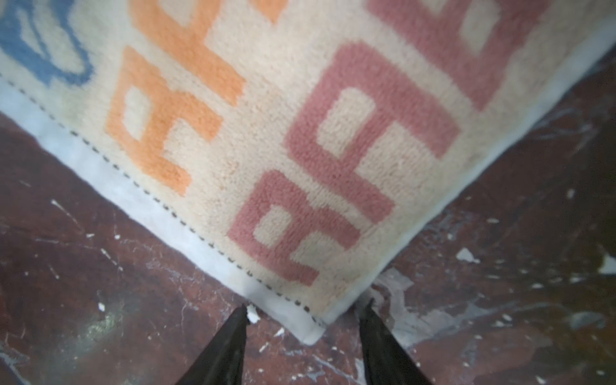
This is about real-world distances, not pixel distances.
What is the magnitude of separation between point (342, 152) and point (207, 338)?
11.0 centimetres

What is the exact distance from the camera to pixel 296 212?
0.266 ft

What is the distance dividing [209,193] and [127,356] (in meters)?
0.115

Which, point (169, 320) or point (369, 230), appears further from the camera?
point (169, 320)

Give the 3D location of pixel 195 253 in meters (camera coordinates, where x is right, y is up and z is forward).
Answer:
(-0.046, -0.025, 0.096)

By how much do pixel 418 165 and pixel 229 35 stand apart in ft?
0.238

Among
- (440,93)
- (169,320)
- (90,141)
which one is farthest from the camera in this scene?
(169,320)

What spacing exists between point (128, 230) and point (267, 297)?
0.070 m

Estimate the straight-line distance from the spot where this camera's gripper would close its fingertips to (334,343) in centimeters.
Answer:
2.4

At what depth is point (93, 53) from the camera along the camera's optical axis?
75mm

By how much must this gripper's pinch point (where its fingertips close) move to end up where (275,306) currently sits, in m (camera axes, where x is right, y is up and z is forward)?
(-0.010, 0.003, 0.004)

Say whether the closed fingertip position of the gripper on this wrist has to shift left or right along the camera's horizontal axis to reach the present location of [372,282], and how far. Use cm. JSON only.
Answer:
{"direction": "right", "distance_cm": 3.1}

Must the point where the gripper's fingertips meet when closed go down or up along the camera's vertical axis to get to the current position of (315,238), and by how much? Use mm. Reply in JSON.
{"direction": "up", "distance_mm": 34}

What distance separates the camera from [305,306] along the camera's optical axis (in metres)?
0.096

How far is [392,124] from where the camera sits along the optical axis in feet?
0.225

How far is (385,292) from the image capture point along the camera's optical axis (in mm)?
91

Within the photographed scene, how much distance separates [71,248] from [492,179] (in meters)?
0.184

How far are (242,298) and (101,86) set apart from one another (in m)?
0.097

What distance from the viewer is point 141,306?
112mm

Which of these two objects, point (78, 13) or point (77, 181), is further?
point (77, 181)

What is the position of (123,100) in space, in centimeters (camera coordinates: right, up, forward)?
(-6.4, 3.2, 7.9)

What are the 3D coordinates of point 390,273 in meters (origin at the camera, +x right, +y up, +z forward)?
(0.037, -0.031, 0.088)

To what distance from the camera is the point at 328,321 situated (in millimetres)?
96

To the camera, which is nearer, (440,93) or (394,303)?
(440,93)

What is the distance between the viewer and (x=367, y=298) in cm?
9.3

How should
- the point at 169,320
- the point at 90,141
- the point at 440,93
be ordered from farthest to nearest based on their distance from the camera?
the point at 169,320 → the point at 90,141 → the point at 440,93

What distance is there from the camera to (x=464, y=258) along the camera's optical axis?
8.3 cm
